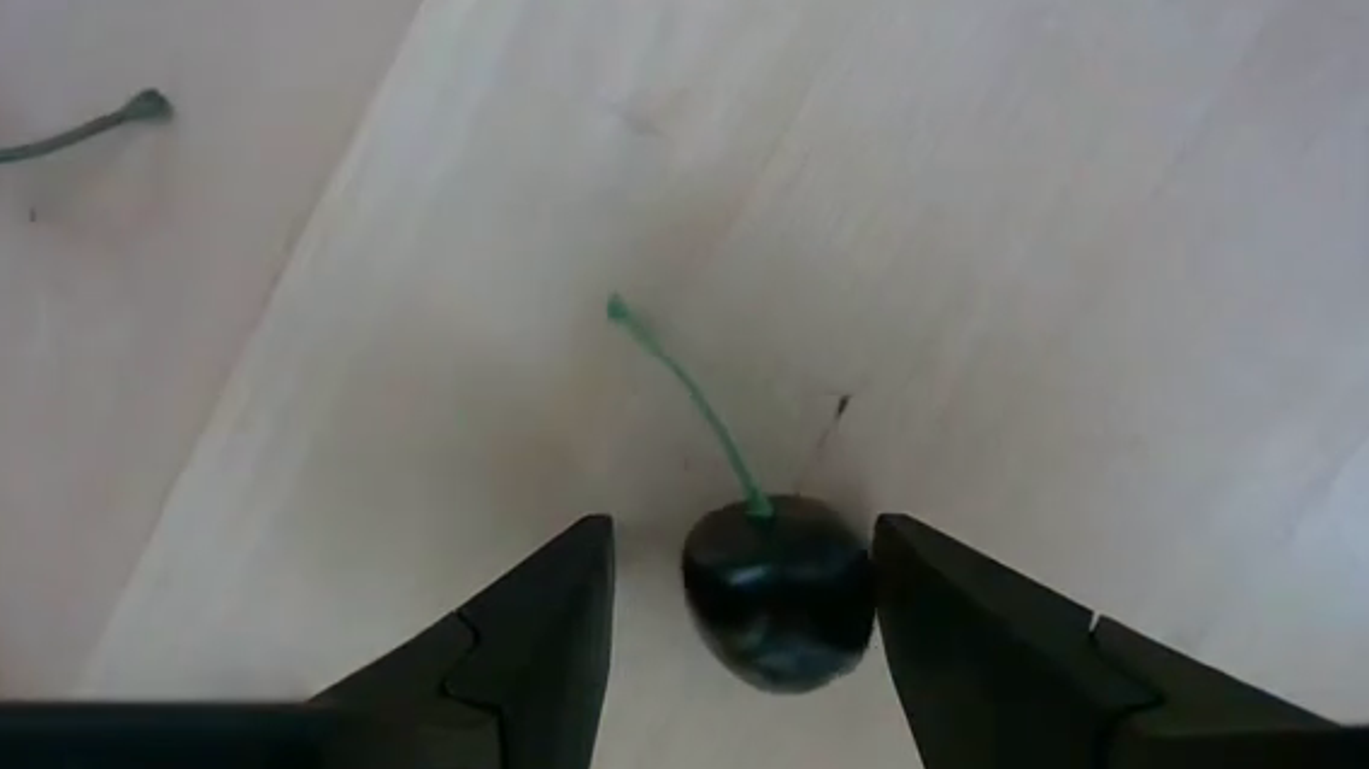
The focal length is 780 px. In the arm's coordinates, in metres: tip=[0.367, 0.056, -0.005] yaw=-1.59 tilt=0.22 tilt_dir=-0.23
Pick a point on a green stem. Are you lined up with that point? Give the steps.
Green stem: pixel (623, 317)
Where the gripper would land: (725, 548)
Gap right in the image ≈ -0.014 m
Gap up in the image ≈ 0.033 m
Image right, in the arm's axes = (cos(yaw), sin(yaw)) = (cos(-1.59), sin(-1.59)) = (-0.019, -1.000)
Image up, in the arm's axes = (-sin(yaw), cos(yaw)) = (1.000, -0.019)
Move = gap right × image right + gap up × image up = -0.014 × (-0.019, -1.000) + 0.033 × (1.000, -0.019) = (0.033, 0.013) m
New position = tip + move = (0.367, 0.056) + (0.033, 0.013) = (0.400, 0.069) m
Length of the move = √(0.033² + 0.013²) = 0.035 m
Lined up (within 0.02 m)? 0.035 ≥ 0.02, so no
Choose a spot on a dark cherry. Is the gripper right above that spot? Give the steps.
Dark cherry: pixel (777, 570)
Where the gripper would land: (725, 548)
Gap right in the image ≈ 0.006 m
Gap up in the image ≈ 0.001 m
Image right, in the arm's axes = (cos(yaw), sin(yaw)) = (cos(-1.59), sin(-1.59)) = (-0.019, -1.000)
Image up, in the arm's axes = (-sin(yaw), cos(yaw)) = (1.000, -0.019)
Move = gap right × image right + gap up × image up = 0.006 × (-0.019, -1.000) + 0.001 × (1.000, -0.019) = (0.001, -0.006) m
New position = tip + move = (0.367, 0.056) + (0.001, -0.006) = (0.368, 0.050) m
Length of the move = √(0.001² + (-0.006)²) = 0.006 m
Lined up (within 0.02 m)? 0.006 < 0.02, so yes
